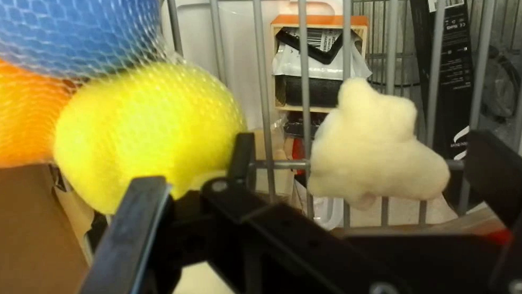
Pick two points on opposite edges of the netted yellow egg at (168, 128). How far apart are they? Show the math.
True span ≈ 7.8 cm
Opposite edges: (55, 161), (239, 108)
Apparent span = √((239 - 55)² + (161 - 108)²) = 191 px
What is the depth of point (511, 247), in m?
0.080
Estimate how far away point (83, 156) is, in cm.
15.1
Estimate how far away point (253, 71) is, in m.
0.633
